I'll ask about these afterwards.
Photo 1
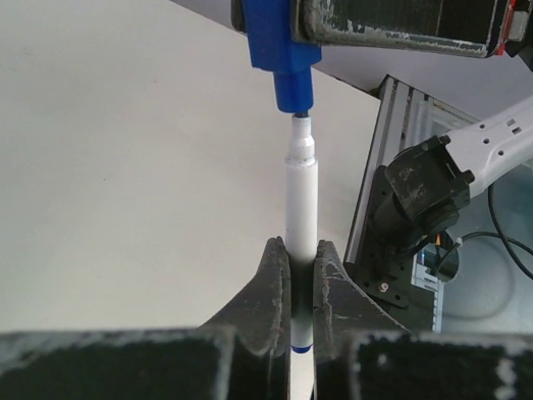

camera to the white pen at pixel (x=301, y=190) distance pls 11.4 centimeters.
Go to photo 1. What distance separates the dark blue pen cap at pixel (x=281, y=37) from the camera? 9.2 centimeters.
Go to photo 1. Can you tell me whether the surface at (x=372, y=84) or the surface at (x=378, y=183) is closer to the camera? The surface at (x=378, y=183).
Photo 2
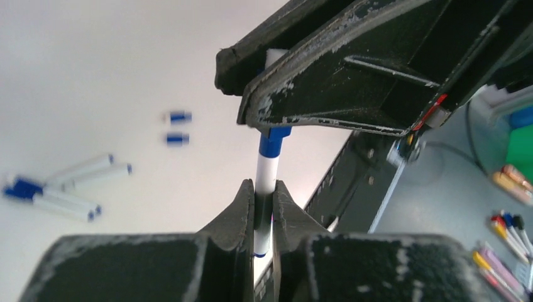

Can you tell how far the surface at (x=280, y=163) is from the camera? 47.3 centimeters.
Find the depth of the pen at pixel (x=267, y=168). 11.8 centimeters.
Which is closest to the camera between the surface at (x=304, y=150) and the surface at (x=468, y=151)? The surface at (x=304, y=150).
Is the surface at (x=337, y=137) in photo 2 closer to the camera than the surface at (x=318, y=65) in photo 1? Yes.
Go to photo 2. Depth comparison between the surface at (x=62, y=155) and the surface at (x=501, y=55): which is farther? The surface at (x=62, y=155).
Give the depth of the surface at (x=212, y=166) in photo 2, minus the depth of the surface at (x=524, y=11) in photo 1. 29.8 centimeters.
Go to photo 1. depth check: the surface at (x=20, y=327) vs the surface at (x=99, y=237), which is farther The surface at (x=99, y=237).
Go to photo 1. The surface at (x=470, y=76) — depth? 68.6 centimeters.
